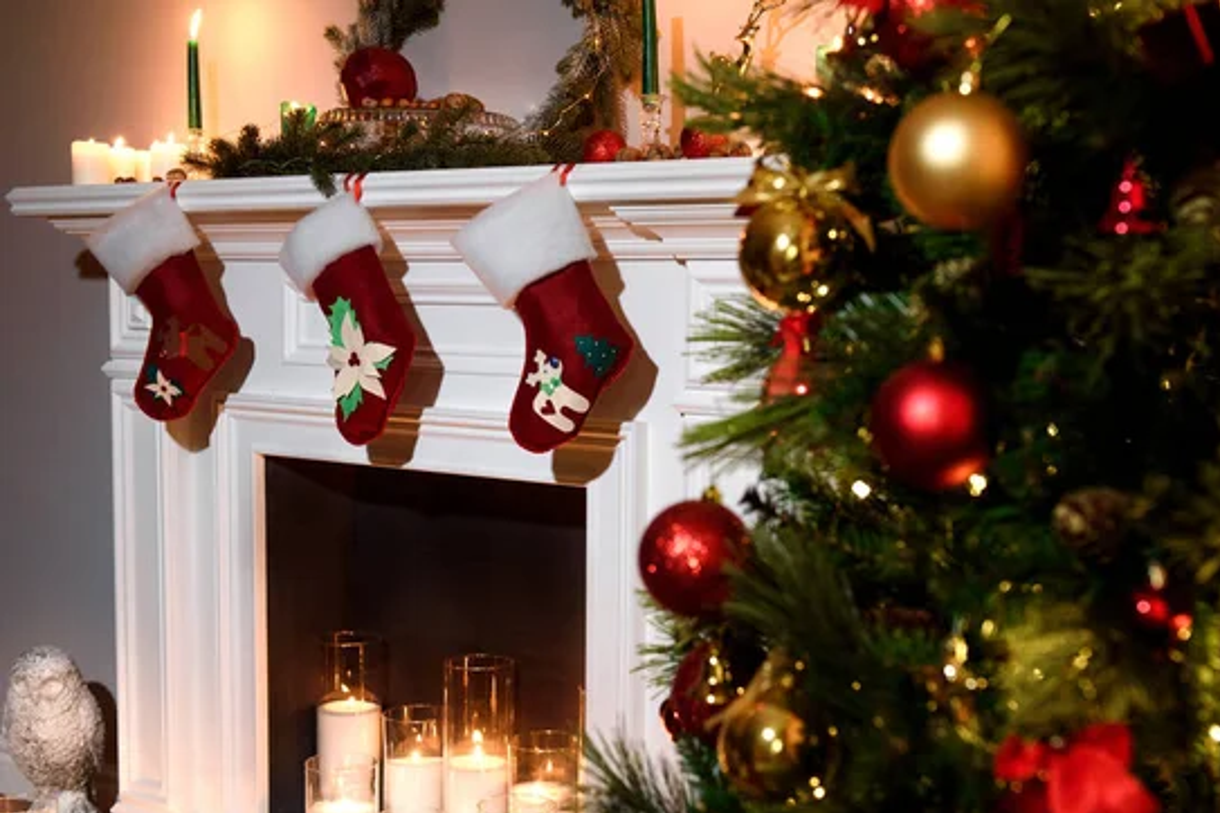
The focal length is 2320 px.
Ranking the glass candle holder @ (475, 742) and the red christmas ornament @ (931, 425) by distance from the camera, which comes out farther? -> The glass candle holder.
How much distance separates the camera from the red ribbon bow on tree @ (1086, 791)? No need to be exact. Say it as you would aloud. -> One hundred fifty-one centimetres.
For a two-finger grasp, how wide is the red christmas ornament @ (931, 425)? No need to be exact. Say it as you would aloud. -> Eight centimetres.
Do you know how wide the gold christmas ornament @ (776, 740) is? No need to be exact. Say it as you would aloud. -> Eight centimetres.
